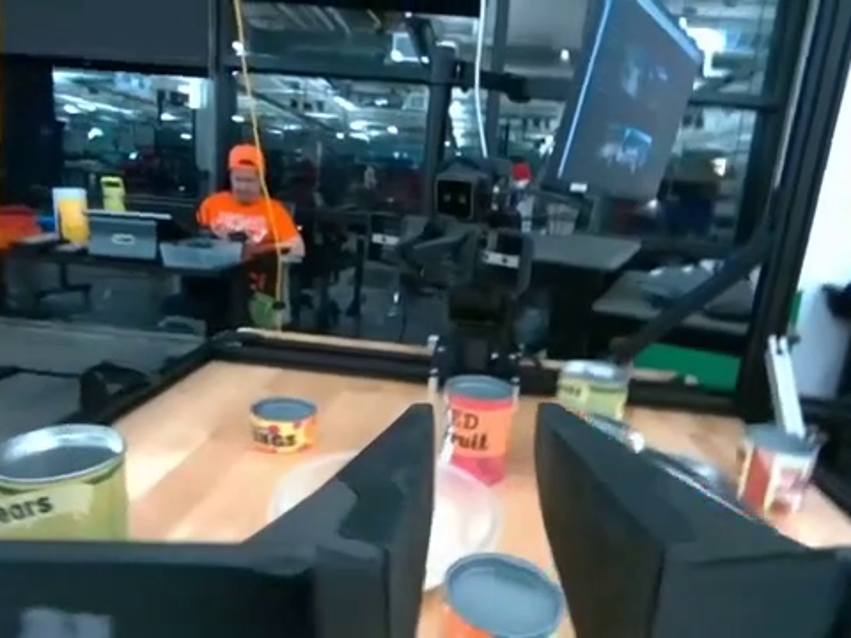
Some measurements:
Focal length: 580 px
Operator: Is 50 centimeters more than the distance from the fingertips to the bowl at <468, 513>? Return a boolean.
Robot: true
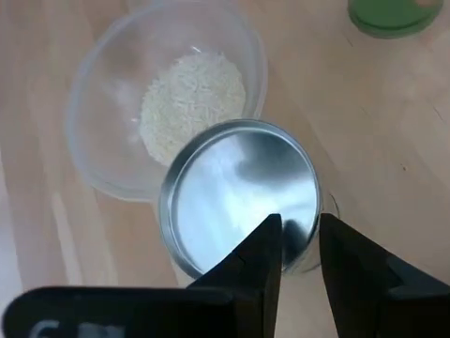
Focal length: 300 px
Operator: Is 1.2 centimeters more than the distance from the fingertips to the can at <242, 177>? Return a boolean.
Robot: false
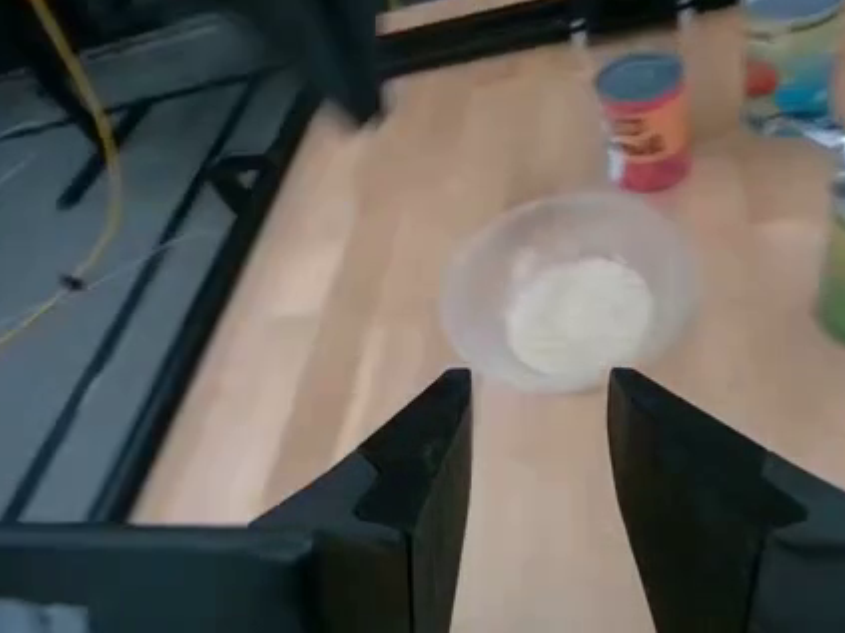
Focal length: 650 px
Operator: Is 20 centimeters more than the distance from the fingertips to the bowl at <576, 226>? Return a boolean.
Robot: false
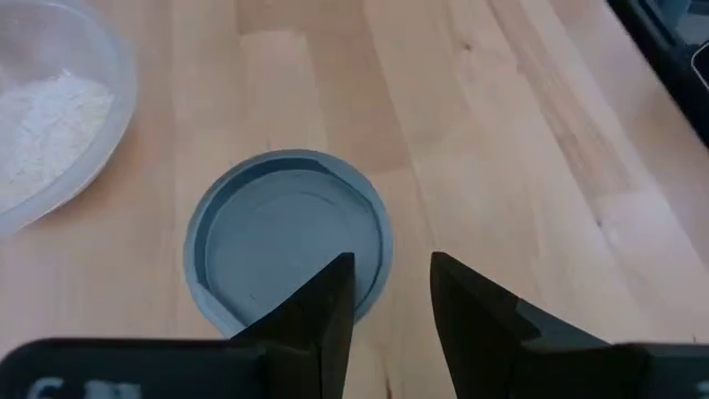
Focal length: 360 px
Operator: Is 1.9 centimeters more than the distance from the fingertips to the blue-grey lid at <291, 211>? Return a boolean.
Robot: false
